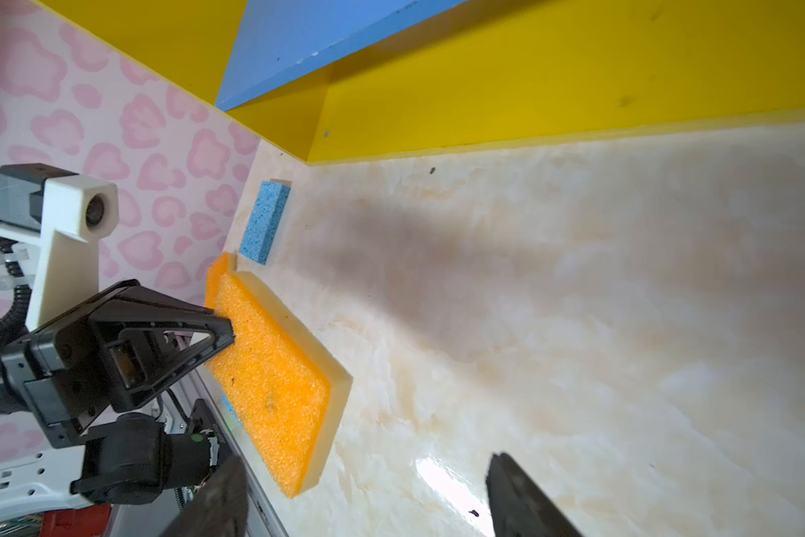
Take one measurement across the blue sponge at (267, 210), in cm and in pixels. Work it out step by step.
True size ≈ 11.8 cm
Endpoints: (251, 259), (277, 182)
Apparent size = √((277 − 251)² + (259 − 182)²) = 81 px
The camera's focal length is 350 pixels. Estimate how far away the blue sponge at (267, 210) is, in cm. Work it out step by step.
Depth = focal length × true size ÷ apparent size = 350 × 11.8 ÷ 81 = 51.0 cm
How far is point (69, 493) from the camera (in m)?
0.362
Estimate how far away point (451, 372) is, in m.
0.271
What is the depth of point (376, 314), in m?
0.342
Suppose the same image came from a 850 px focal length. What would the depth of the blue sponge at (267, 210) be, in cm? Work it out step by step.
Depth = focal length × true size ÷ apparent size = 850 × 11.8 ÷ 81 = 123.8 cm
